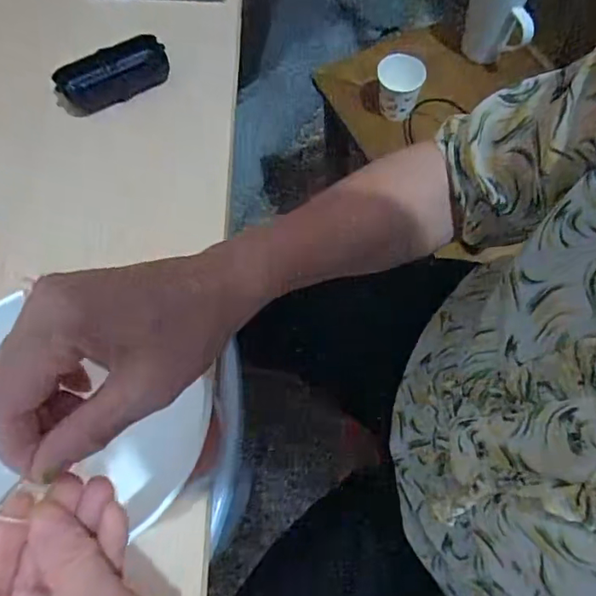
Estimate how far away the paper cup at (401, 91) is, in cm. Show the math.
Edge pixels: (401, 52), (401, 121)
Physical span ≈ 10.3 cm
Span in the image = 121 - 52 = 69 px
Focal length ≈ 520 px
Distance from the camera = focal length * physical span / span in the image = 520 * 10.3 / 69 = 77.6 cm
